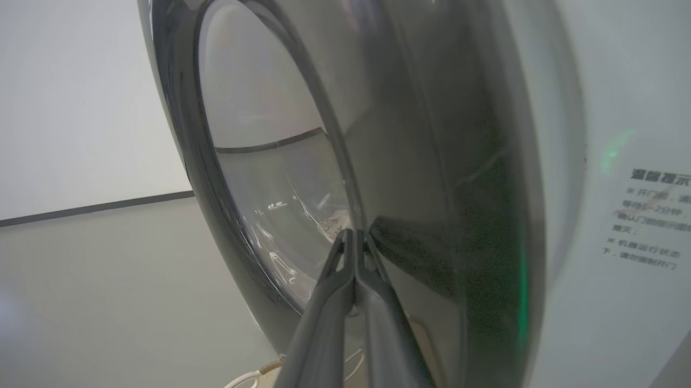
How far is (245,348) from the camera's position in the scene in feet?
2.031

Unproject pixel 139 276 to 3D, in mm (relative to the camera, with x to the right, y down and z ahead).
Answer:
(-719, 290, 911)

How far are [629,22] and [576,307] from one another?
0.134 m

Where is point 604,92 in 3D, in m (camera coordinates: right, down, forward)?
(0.104, -0.041, 0.103)

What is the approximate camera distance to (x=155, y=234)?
1183 mm

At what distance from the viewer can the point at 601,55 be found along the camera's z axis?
9.9 cm

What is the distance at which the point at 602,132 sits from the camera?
0.108m

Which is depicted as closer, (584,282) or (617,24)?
(617,24)

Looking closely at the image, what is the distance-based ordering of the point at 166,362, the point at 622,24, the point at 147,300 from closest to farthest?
the point at 622,24, the point at 166,362, the point at 147,300

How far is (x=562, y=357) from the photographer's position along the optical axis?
152 millimetres

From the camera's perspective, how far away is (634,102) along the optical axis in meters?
0.098

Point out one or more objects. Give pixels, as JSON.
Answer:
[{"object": "glass window", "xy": [259, 188]}]

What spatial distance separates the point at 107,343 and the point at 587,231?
98.3cm

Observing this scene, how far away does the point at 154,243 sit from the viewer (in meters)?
1.118

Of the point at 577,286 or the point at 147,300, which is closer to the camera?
the point at 577,286

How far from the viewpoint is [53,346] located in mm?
658

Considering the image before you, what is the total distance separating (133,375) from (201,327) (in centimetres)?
16.2

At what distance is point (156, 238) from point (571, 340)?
4.584 ft
